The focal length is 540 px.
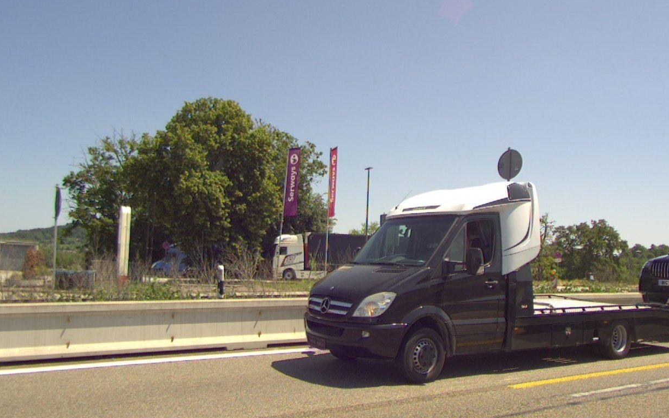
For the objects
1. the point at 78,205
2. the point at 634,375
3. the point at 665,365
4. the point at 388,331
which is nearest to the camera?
the point at 388,331

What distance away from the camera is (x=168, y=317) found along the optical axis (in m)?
8.27

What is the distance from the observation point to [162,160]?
3221cm

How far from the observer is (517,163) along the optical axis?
14094mm

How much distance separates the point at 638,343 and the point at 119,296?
9.71m

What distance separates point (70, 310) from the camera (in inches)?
295

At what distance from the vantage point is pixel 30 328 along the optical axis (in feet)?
23.6

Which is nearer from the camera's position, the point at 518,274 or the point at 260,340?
the point at 518,274

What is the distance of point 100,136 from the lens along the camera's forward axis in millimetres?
48098

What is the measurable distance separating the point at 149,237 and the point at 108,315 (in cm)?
4386

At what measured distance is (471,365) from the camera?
7754mm

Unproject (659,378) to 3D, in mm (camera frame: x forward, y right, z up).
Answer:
(7219, 4375, -2197)

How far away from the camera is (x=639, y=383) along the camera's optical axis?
22.6ft

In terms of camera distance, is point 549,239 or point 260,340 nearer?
point 549,239

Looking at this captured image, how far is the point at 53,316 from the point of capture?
7.40 metres

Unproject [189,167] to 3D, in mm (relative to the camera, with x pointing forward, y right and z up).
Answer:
(28846, -7771, 2135)

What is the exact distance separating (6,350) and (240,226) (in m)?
24.8

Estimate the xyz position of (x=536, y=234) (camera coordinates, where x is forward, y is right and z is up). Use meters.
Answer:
(8.00, 2.96, -0.38)

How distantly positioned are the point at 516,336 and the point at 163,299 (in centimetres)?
538

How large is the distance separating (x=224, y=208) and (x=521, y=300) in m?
24.5

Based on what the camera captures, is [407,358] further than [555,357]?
No

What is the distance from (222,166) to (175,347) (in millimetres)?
23954

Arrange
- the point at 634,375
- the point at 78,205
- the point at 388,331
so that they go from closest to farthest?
1. the point at 388,331
2. the point at 634,375
3. the point at 78,205
